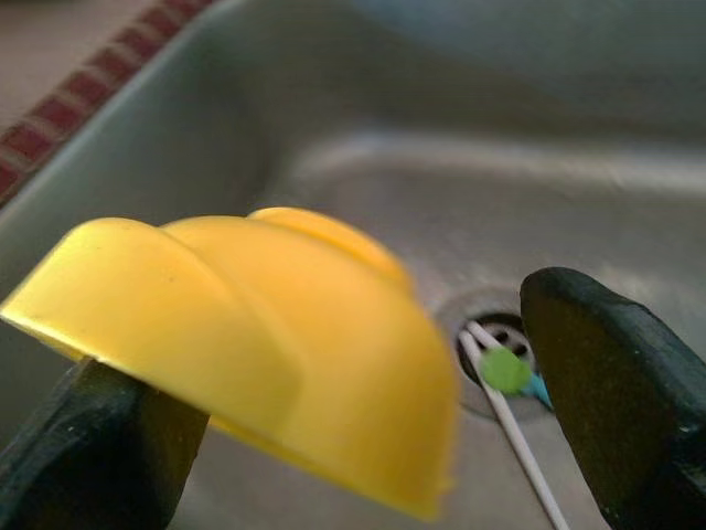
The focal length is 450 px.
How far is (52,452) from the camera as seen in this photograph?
5.3cm

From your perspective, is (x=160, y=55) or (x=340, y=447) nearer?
(x=340, y=447)

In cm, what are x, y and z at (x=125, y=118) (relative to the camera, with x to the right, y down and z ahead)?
(-11.3, -6.9, 21.9)

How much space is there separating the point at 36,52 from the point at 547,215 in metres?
0.31

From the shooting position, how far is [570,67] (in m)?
0.24

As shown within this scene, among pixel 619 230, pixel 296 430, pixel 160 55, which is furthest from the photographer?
pixel 619 230

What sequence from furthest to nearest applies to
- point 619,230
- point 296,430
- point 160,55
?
point 619,230, point 160,55, point 296,430

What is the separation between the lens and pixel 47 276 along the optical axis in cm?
6.6

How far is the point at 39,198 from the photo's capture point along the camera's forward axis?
0.19 meters

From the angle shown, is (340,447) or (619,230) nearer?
(340,447)

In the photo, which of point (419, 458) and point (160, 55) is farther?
point (160, 55)

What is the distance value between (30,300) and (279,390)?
0.124 feet

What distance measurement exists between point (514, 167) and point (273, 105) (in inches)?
6.67

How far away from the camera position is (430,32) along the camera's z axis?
251mm

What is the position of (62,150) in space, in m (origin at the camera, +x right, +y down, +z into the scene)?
(-0.129, -0.048, 0.196)

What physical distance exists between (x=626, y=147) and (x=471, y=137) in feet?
0.31

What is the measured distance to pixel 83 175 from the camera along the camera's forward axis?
0.669ft

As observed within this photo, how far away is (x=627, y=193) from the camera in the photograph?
10.98 inches

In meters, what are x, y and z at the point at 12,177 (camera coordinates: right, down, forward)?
(-0.141, -0.033, 0.182)

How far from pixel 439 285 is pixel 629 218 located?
0.13 m

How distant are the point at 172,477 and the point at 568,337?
71mm

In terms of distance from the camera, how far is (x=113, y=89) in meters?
0.21

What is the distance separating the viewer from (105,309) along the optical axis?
6.2cm
